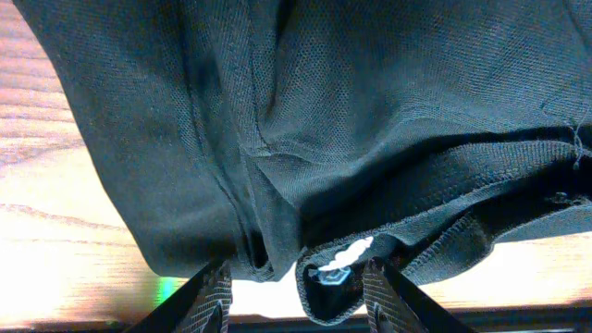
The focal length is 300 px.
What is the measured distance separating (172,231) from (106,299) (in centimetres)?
12.1

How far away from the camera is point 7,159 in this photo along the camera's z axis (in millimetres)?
146

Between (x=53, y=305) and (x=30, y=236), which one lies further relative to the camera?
(x=53, y=305)

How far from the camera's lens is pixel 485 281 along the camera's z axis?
0.260 m

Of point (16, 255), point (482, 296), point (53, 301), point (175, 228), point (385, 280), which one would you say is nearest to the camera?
point (385, 280)

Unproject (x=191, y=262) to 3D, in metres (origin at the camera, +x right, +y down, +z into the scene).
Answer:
(-0.066, 0.059, 0.185)

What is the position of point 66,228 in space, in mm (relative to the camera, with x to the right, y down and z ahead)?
(-142, 38, 181)

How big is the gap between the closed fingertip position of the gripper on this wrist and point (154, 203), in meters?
0.100

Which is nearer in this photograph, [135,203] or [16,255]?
[135,203]

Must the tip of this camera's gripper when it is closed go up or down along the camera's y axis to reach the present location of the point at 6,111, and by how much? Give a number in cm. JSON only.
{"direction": "up", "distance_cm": 5.8}

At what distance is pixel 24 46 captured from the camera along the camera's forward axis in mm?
114

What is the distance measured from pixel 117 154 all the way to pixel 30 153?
0.045 m

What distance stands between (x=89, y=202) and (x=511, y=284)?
1.101ft

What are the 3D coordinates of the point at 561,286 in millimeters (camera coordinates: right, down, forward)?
(243, 110, 275)

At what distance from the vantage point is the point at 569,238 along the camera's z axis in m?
0.225

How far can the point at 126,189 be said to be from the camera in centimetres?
15.4

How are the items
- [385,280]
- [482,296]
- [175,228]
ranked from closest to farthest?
[385,280] → [175,228] → [482,296]

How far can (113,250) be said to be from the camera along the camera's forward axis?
19.7cm

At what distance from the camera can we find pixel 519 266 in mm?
248

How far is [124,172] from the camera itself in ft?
0.483

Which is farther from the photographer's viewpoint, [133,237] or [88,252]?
[88,252]

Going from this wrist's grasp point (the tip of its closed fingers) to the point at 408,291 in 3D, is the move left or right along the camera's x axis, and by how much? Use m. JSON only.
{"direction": "right", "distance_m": 0.026}

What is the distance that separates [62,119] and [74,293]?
16.4cm

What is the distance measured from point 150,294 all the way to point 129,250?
0.189 feet

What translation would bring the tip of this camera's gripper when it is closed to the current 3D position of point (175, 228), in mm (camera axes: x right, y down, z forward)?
(-70, 1, 77)

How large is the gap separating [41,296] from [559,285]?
43.9 centimetres

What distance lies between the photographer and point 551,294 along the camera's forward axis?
28.5 cm
